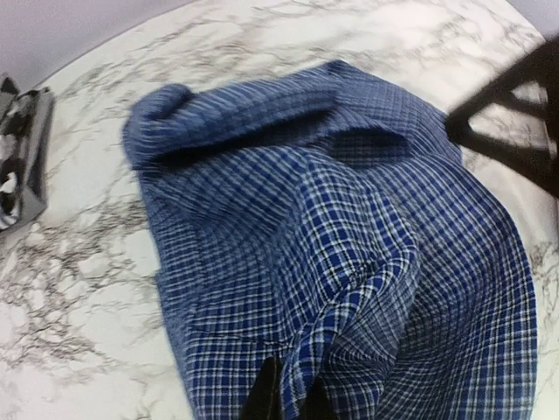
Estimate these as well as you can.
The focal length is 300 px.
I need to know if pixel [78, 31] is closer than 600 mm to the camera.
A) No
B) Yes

B)

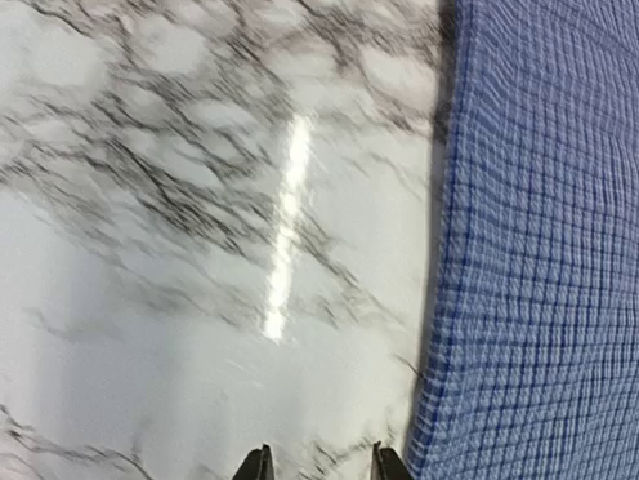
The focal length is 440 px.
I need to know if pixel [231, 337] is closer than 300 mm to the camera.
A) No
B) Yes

B)

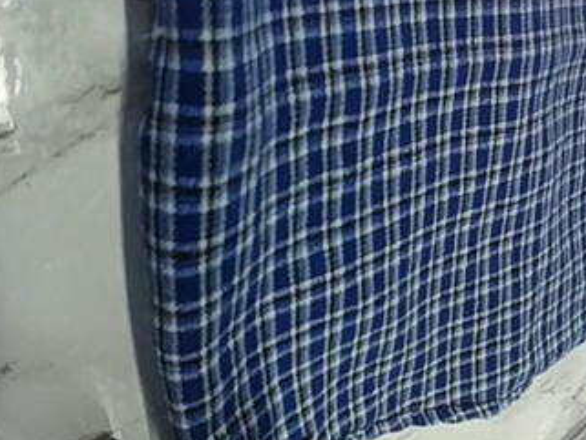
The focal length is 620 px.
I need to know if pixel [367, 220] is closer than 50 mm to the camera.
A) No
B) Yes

A)

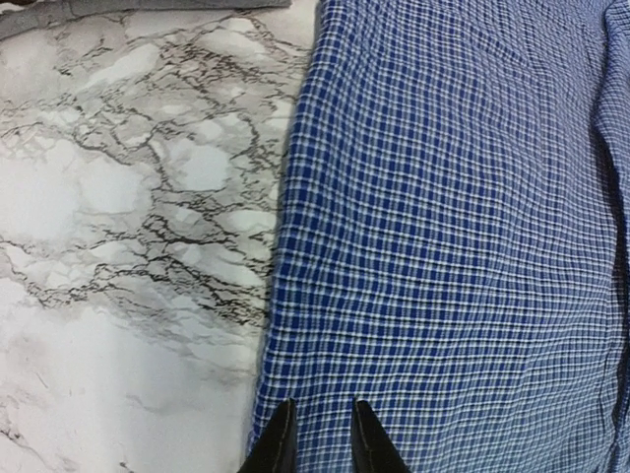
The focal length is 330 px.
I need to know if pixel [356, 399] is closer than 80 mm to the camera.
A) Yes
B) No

B)

